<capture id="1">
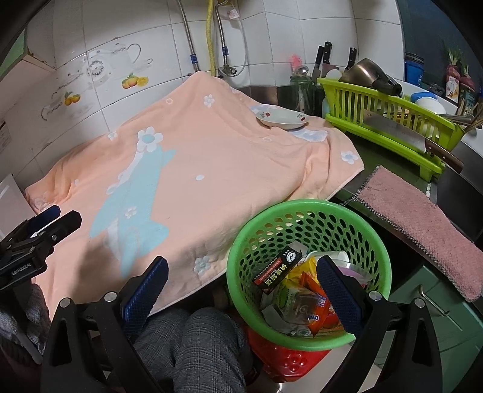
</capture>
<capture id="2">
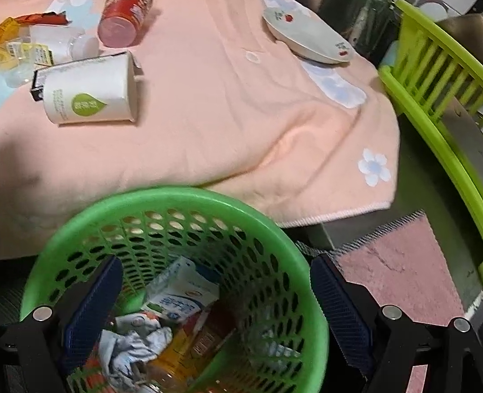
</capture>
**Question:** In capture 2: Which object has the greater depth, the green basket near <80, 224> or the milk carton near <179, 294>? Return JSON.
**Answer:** {"estimate": "milk carton"}

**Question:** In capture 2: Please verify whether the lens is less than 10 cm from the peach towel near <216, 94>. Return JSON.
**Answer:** {"estimate": false}

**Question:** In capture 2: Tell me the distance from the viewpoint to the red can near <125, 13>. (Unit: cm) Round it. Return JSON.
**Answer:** {"estimate_cm": 28}

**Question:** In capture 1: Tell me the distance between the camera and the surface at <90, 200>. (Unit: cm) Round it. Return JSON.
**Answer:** {"estimate_cm": 42}

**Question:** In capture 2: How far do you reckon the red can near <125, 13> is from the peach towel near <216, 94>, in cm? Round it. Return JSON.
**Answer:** {"estimate_cm": 18}

